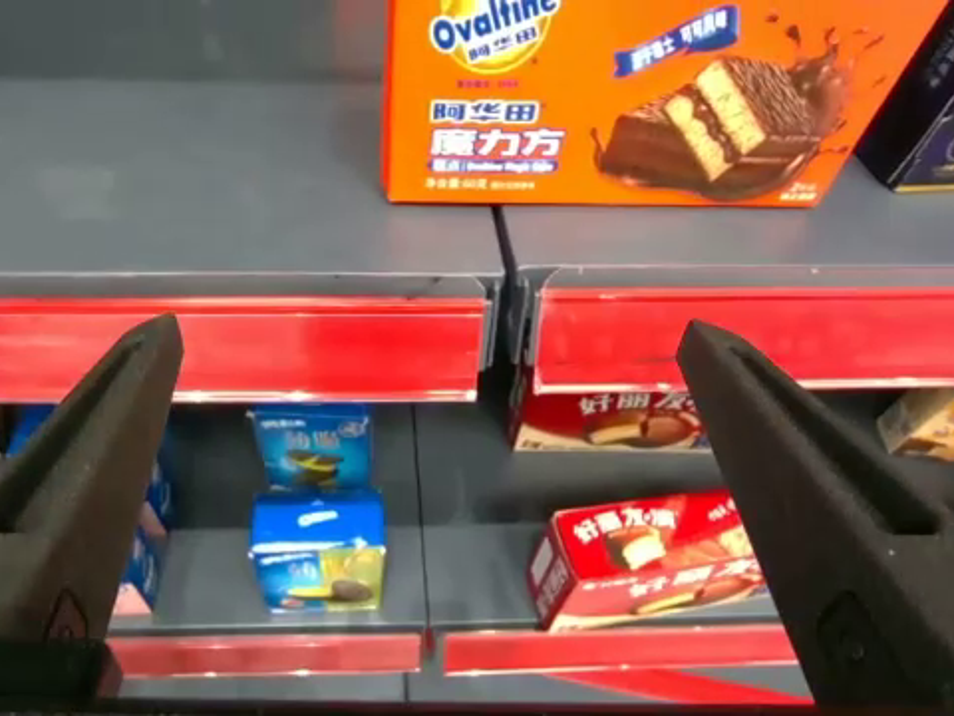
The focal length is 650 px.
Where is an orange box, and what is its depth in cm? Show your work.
Pixel: (694, 102)
Opposite edges: (386, 103), (879, 103)
Span in pixels = 879 - 386 = 493 px
Real span ≈ 17.8 cm
Depth = focal length × real span / span in pixels = 650 × 17.8 / 493 = 23.5 cm
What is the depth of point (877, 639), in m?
0.073
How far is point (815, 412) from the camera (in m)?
0.094
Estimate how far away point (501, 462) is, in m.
0.663
